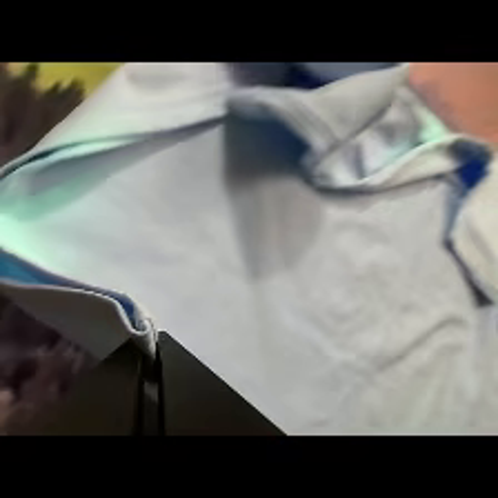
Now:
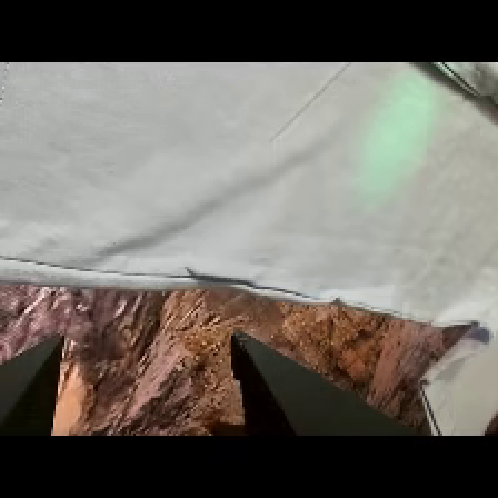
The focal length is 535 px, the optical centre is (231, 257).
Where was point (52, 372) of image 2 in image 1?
on the gripper
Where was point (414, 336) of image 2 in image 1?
out of view
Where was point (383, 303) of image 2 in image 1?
out of view
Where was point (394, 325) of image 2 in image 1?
out of view
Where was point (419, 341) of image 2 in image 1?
out of view
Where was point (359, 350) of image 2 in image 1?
out of view
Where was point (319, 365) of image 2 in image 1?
out of view
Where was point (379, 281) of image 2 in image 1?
out of view
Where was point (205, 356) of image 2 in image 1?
out of view
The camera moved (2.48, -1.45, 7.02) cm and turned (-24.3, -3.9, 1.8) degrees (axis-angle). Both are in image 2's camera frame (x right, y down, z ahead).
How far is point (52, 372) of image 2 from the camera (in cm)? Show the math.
In image 1: it moves with the camera, so can't triangulate
Estimated depth ≈ 14.5 cm
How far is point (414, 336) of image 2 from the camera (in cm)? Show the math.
In image 1: out of view, so can't triangulate
Estimated depth ≈ 36.0 cm
